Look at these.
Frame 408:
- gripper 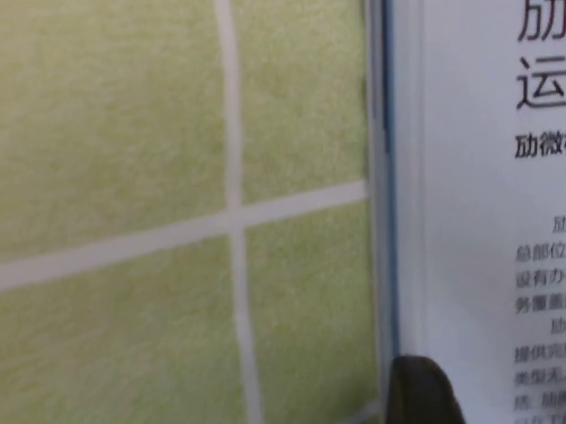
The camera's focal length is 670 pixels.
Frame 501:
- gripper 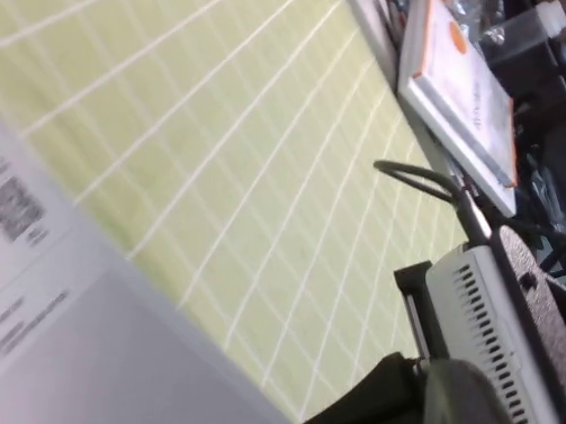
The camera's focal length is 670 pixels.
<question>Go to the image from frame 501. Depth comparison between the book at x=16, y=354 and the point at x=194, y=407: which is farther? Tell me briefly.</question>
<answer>Looks like the point at x=194, y=407.</answer>
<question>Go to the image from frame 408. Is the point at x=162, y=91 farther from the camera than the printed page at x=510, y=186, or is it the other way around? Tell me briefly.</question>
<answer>It's the printed page at x=510, y=186.</answer>
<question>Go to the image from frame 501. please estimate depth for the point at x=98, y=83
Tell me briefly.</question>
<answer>15.6 inches.</answer>
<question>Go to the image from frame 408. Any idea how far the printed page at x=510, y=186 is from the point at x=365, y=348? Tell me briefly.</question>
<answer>Looks like 1.4 inches.</answer>
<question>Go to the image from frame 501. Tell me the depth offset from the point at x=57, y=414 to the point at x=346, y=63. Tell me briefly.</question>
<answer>The point at x=346, y=63 is 20.4 inches farther back.</answer>
